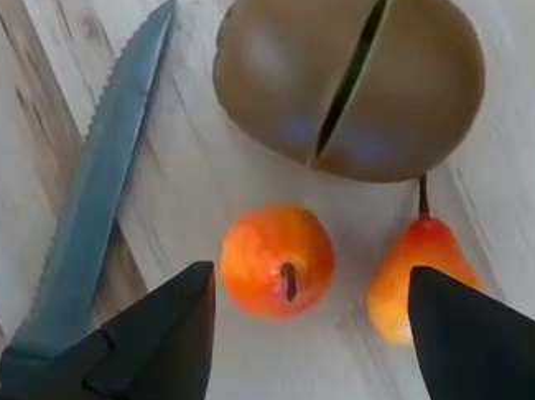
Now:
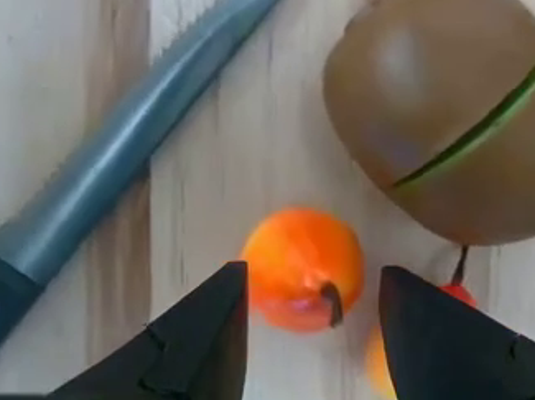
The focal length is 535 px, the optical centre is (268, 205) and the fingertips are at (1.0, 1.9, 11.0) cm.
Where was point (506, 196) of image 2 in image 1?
[405, 127]
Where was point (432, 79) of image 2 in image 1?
[297, 56]
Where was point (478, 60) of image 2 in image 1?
[324, 23]
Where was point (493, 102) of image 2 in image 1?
[351, 54]
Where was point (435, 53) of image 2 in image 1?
[291, 32]
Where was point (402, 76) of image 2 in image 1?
[273, 63]
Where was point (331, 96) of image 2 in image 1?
[226, 104]
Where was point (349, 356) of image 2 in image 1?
[362, 318]
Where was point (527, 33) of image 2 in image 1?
out of view
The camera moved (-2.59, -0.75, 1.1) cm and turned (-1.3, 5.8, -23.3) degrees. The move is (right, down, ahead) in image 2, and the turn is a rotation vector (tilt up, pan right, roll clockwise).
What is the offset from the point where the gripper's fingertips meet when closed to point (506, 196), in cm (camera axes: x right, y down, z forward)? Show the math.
In image 1: (405, 127)
Lens distortion: small
Without the rotation = (405, 127) rotated by (1.3, -5.8, 23.3) degrees = (372, 165)
Parallax in x = 372 - 506 = -134 px
Pixels from centre = 372 - 268 = 104 px
Depth = (focal length × move right - pixels from centre × move ahead) / parallax = (535 × (-2.59) - 104 × 1.1) / (-134) = (-1385.65 - 114.4) / (-134) = -1500.05 / (-134) = 11.2 cm
Right of the camera = (x - centre x) × depth / focal length = (506 - 268) × 11.2 / 535 = 5.0 cm
Down from the camera = (y - centre y) × depth / focal length = (196 - 205) × 11.2 / 535 = -0.2 cm
From the fingertips = (right, down, depth) - fingertips = (5.0, -0.2, 11.2) - (1.0, 1.9, 11.0) = (4.0, -2.1, 0.2) cm
Between the fingers? no
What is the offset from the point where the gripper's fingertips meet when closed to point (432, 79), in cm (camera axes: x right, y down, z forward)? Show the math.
In image 1: (297, 56)
Lens distortion: small
Without the rotation = (297, 56) rotated by (1.3, -5.8, 23.3) degrees = (303, 57)
Parallax in x = 303 - 432 = -129 px
Pixels from centre = 303 - 268 = 35 px
Depth = (focal length × move right - pixels from centre × move ahead) / parallax = (535 × (-2.59) - 35 × 1.1) / (-129) = (-1385.65 - 38.5) / (-129) = -1424.15 / (-129) = 11.0 cm
Right of the camera = (x - centre x) × depth / focal length = (432 - 268) × 11.0 / 535 = 3.4 cm
Down from the camera = (y - centre y) × depth / focal length = (79 - 205) × 11.0 / 535 = -2.6 cm
From the fingertips = (right, down, depth) - fingertips = (3.4, -2.6, 11.0) - (1.0, 1.9, 11.0) = (2.4, -4.5, 0.0) cm
Between the fingers? no
